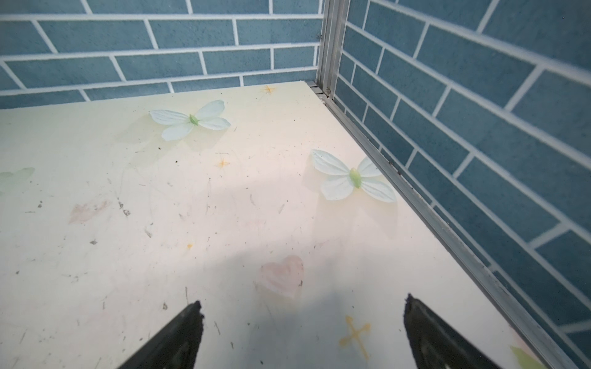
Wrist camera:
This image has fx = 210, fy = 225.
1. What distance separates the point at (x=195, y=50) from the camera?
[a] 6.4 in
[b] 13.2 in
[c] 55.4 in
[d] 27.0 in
[b] 13.2 in
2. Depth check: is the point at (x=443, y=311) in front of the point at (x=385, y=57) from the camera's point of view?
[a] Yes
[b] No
[a] Yes
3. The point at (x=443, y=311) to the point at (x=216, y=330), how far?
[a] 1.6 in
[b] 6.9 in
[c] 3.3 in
[b] 6.9 in
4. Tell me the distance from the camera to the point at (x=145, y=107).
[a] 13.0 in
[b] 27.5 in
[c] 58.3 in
[a] 13.0 in
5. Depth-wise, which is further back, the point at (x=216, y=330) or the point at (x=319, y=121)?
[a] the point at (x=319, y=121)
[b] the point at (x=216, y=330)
[a] the point at (x=319, y=121)
